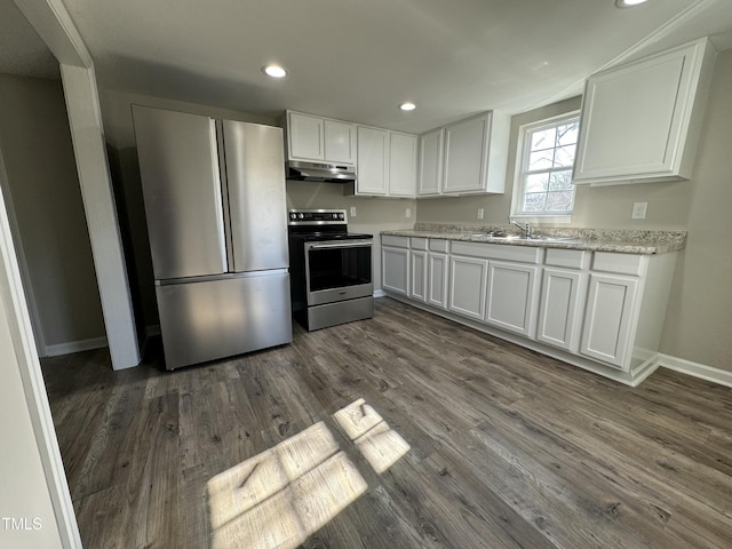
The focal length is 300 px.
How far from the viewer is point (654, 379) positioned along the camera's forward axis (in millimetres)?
2115

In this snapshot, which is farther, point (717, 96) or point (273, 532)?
point (717, 96)

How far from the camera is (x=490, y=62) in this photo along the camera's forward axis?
6.79ft

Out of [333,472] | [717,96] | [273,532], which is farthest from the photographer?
[717,96]

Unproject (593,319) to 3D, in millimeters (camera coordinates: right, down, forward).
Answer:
(1591, 317, 2096)

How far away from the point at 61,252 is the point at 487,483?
3.43 m

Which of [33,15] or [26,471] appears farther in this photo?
[33,15]

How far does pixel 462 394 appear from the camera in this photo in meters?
1.93

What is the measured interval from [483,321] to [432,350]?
0.67m

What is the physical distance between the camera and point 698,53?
1771mm

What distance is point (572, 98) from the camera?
2604 mm

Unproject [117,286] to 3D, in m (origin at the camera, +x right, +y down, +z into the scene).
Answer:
(-1.80, 0.09, 2.16)

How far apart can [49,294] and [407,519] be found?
3.17 metres

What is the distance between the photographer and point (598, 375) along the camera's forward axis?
215cm

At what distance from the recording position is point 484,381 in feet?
6.82

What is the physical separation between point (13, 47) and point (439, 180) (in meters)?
3.55

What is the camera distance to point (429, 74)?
88.3 inches

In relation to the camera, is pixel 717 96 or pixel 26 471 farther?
pixel 717 96

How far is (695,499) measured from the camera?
1227 millimetres

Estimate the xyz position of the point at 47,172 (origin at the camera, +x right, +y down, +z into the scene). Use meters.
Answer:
(-2.49, -0.80, 2.34)

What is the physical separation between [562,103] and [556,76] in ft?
1.73

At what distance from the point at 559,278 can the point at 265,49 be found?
258 cm

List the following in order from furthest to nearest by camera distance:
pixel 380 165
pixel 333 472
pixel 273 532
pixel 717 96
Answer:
pixel 380 165
pixel 717 96
pixel 333 472
pixel 273 532
